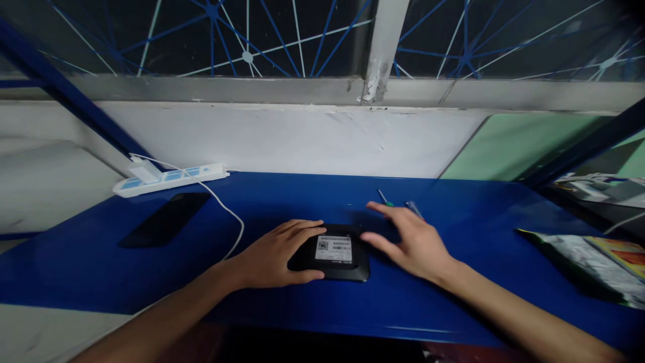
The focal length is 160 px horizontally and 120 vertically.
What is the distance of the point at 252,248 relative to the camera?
0.236 metres

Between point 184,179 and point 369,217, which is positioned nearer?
point 369,217

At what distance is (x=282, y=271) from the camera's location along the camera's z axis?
21.5cm

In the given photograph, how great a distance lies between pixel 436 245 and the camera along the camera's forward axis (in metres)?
0.207

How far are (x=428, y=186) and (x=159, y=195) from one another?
79.5cm

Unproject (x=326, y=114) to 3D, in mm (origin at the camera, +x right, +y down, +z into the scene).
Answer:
(-7, -193, 357)

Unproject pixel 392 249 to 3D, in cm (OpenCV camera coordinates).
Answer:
(8.1, 12.0, 20.4)

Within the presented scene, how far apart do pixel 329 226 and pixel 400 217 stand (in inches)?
5.53

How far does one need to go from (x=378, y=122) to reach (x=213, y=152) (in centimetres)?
47.2

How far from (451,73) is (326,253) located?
588mm

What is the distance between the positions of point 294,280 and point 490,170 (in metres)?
0.609

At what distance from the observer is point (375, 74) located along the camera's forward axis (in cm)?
34.7

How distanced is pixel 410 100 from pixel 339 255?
0.519 meters

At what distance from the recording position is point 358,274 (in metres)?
0.231

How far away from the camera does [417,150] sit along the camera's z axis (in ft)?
1.410

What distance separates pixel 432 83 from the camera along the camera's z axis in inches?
15.45

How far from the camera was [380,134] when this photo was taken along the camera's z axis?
0.389 m

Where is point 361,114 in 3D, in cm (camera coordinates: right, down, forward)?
(7.0, -19.2, 35.0)

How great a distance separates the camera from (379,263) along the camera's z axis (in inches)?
9.66
